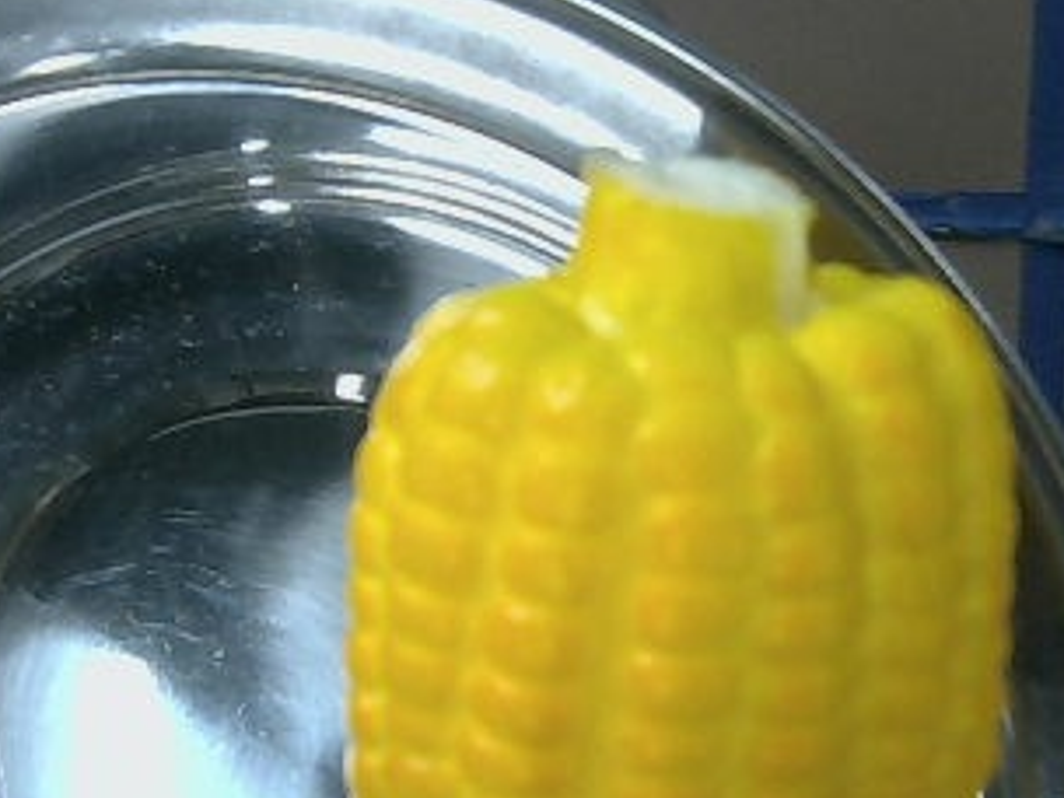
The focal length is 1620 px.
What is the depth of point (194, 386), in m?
0.26
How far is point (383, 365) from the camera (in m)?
0.25
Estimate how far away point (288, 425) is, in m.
0.27
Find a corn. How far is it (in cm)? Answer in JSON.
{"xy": [687, 530], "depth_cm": 10.0}
